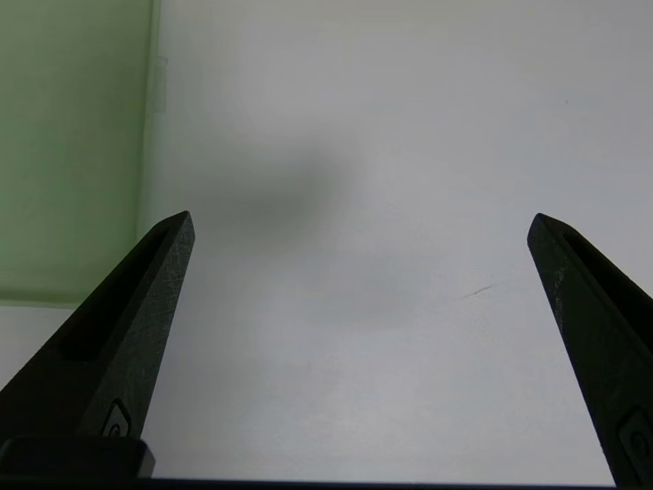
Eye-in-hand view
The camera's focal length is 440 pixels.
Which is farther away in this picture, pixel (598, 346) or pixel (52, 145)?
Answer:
Pixel (52, 145), I'd say.
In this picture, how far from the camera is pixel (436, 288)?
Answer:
Roughly 267 millimeters from the viewpoint.
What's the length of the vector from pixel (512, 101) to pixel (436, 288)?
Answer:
They're about 127 millimeters apart.
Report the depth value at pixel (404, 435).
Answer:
Estimated at 262 millimeters.
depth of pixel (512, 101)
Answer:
The depth is 276 millimeters.
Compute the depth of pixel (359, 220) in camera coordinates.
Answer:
Its depth is about 261 millimeters.
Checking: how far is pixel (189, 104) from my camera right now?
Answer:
249 millimeters.
